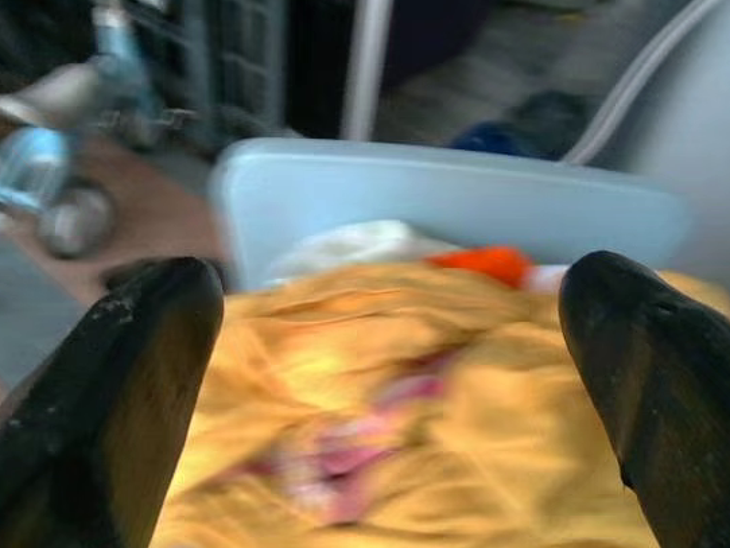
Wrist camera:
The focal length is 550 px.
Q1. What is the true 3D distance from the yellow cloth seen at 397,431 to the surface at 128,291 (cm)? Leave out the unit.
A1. 18.0

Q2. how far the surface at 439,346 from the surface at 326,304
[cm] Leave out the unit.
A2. 7.0

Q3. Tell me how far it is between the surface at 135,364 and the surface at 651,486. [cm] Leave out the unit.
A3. 7.1

